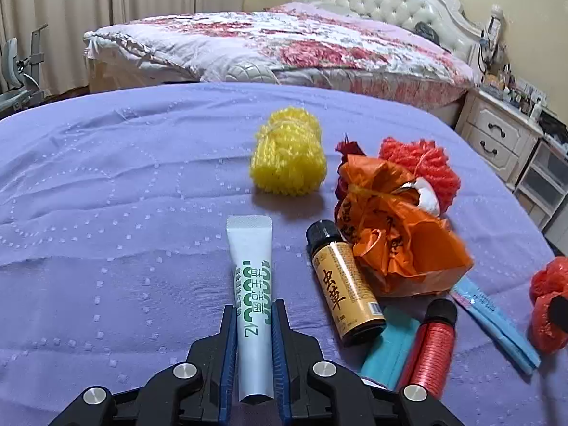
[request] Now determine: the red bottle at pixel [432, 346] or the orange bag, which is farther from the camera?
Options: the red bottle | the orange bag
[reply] the orange bag
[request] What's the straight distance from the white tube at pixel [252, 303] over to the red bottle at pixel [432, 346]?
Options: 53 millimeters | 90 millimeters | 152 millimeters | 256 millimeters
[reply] 90 millimeters
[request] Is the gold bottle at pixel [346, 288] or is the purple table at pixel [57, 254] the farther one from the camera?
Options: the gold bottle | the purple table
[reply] the purple table
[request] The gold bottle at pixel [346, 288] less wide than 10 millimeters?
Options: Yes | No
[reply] No
